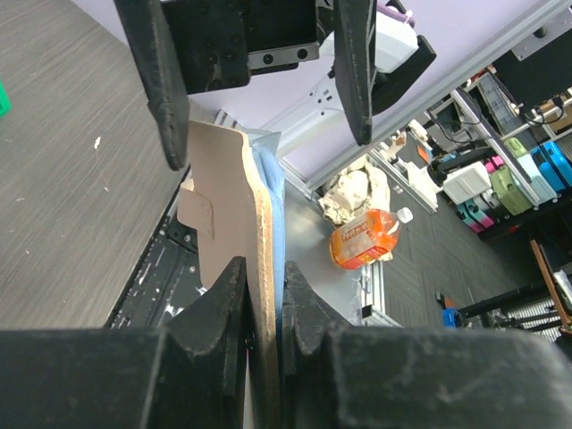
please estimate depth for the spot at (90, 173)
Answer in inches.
23.0 inches
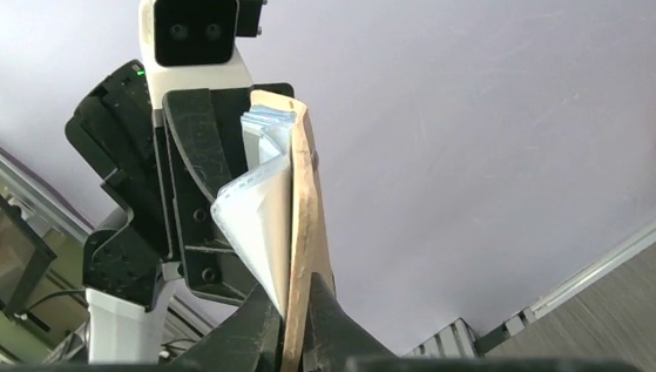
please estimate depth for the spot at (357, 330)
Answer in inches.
3.8 inches
